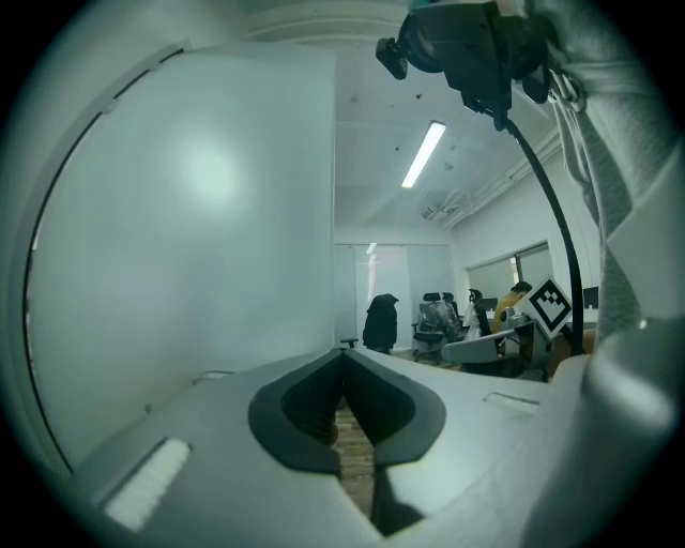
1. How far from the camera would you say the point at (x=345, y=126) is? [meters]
It's roughly 1.80 m from the lens.
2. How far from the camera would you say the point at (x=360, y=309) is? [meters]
It's roughly 3.08 m from the lens.
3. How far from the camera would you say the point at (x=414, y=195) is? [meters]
It's roughly 3.19 m from the lens.
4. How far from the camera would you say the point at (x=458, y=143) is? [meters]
It's roughly 1.69 m from the lens.
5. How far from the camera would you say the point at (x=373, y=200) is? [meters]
It's roughly 3.45 m from the lens.
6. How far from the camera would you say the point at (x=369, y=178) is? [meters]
It's roughly 2.91 m from the lens.
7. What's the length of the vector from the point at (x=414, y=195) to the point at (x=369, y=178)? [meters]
That's roughly 1.11 m.
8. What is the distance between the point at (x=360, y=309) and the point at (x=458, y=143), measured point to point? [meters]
They're about 3.29 m apart.
